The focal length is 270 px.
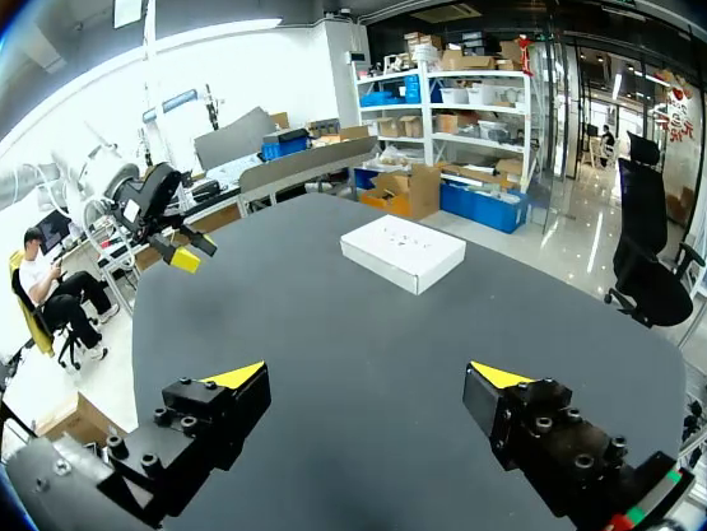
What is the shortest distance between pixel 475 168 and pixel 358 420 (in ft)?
9.499

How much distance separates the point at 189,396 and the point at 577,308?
482 millimetres

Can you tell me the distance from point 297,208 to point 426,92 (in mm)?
2553

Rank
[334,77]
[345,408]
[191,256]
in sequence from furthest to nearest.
[334,77] → [191,256] → [345,408]

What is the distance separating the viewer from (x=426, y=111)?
2569 millimetres

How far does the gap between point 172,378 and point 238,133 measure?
318.6 cm

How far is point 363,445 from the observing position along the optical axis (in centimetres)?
22.9

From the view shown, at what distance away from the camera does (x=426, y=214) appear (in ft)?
7.974

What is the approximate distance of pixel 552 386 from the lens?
62mm

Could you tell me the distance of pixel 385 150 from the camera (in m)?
3.446

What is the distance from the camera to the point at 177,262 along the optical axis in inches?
11.76

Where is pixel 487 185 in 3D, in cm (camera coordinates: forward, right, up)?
(221.9, 124.1, 76.8)

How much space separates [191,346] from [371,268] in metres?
0.350

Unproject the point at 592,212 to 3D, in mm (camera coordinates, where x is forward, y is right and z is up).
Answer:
(2238, 2879, 695)

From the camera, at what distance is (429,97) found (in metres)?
2.471

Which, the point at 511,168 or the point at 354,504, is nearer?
the point at 354,504

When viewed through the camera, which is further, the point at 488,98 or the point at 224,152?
the point at 224,152

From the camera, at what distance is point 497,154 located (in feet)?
8.386

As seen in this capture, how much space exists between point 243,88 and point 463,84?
8.638 feet

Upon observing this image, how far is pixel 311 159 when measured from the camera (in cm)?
204.4

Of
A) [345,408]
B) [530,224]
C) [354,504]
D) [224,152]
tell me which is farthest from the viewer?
[224,152]

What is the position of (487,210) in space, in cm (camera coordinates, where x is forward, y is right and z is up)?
(211.0, 116.1, 49.1)

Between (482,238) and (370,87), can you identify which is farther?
(370,87)
